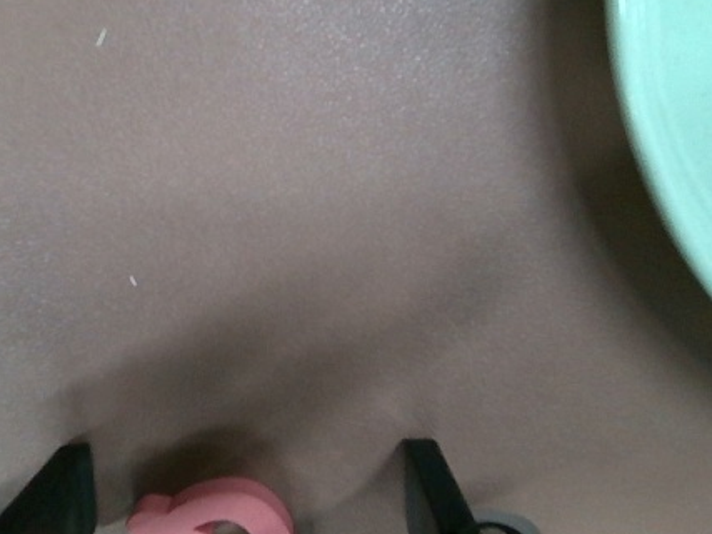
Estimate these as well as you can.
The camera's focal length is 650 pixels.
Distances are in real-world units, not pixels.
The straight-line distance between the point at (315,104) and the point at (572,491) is 4.2 inches.
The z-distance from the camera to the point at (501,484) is 6.1 inches.
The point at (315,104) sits 5.4 inches from the camera.
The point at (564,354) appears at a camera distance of 6.0 inches.
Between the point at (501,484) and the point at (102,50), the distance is 5.2 inches.
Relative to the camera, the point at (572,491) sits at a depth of 6.2 inches.
